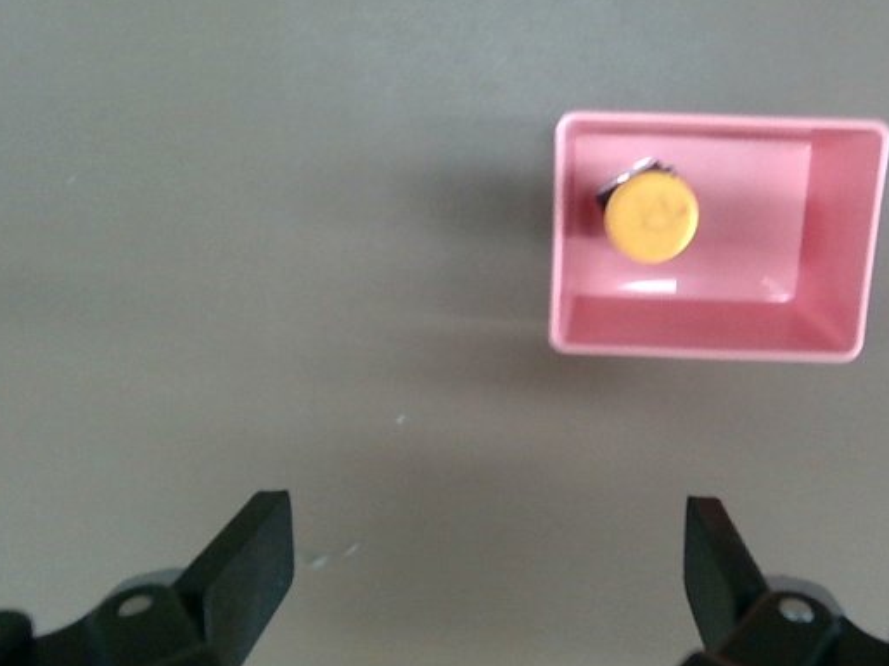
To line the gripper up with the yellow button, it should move 5.8cm right and 6.7cm up.
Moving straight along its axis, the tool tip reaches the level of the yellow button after 13.0cm.
